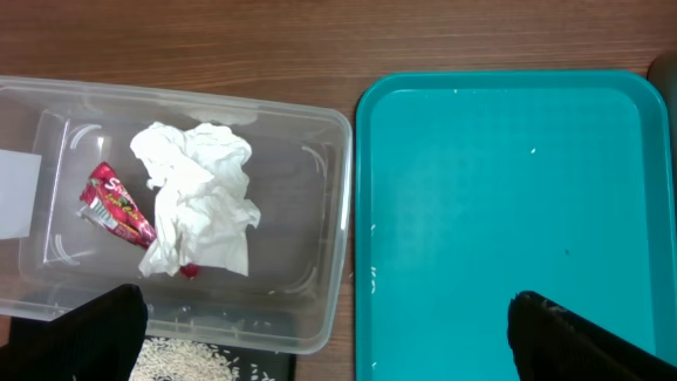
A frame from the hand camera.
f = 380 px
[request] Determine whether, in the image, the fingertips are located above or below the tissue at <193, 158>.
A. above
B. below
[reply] B
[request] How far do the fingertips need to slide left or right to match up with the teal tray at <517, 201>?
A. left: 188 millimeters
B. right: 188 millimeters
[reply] B
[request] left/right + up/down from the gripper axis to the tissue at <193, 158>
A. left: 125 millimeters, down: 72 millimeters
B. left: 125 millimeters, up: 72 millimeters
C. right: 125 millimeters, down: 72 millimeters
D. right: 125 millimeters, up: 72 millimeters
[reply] A
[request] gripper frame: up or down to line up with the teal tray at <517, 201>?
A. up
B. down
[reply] B
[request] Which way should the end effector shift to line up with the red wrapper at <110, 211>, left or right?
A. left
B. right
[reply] A
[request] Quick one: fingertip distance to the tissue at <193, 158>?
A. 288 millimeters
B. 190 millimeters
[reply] A
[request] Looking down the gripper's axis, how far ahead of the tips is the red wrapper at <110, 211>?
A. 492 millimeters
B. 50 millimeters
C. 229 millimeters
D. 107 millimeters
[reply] C
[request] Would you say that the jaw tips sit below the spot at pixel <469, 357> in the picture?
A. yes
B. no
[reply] B
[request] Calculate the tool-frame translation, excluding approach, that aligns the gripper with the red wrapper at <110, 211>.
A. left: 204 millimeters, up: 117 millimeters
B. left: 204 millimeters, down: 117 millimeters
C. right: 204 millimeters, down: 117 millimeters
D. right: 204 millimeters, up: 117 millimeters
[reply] B
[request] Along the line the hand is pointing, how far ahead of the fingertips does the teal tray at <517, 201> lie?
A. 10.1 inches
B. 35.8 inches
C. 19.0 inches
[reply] A
